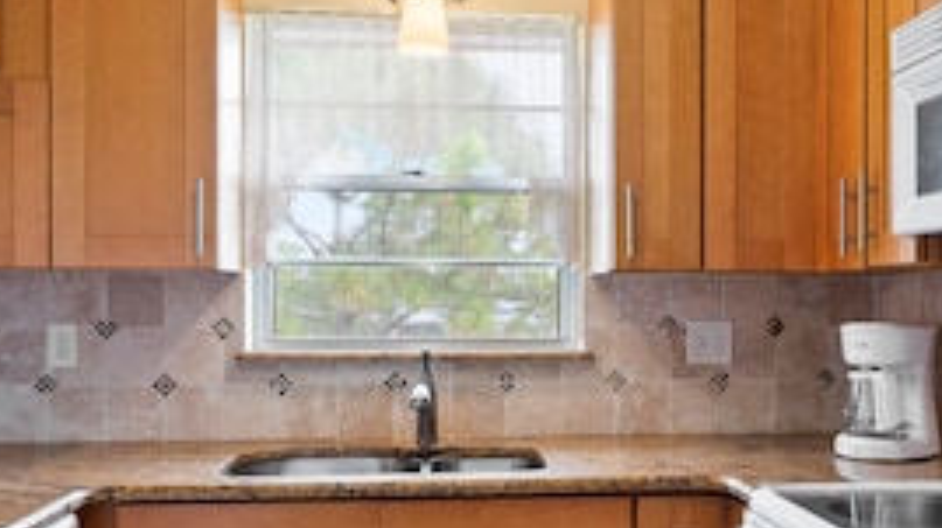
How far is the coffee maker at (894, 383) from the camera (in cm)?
231.6
